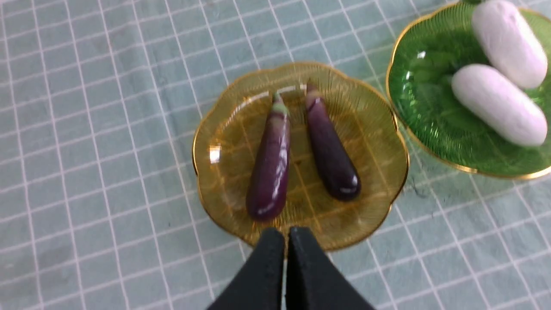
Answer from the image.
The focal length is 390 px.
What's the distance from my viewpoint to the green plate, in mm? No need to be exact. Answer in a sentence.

The distance from the camera to the green plate is 480 mm.

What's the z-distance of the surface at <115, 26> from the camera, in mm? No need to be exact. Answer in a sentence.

The surface at <115, 26> has a depth from the camera of 553 mm.

